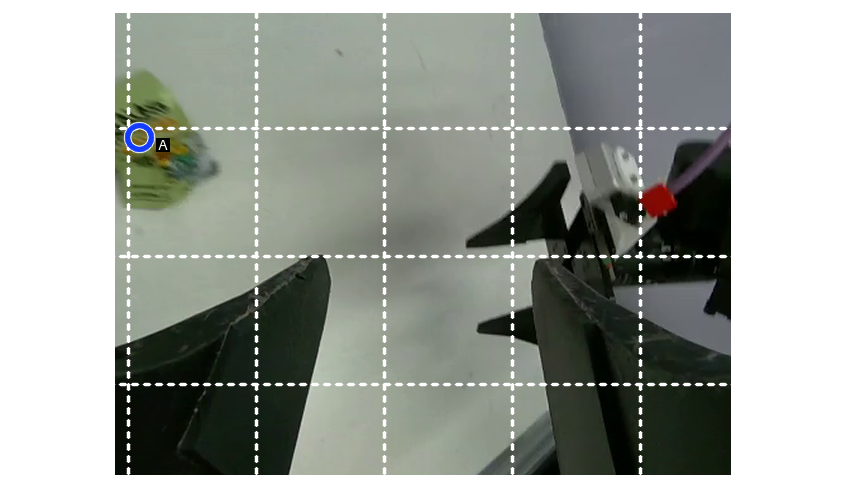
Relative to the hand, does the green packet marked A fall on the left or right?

left

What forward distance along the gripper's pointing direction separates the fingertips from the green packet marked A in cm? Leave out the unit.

18.4

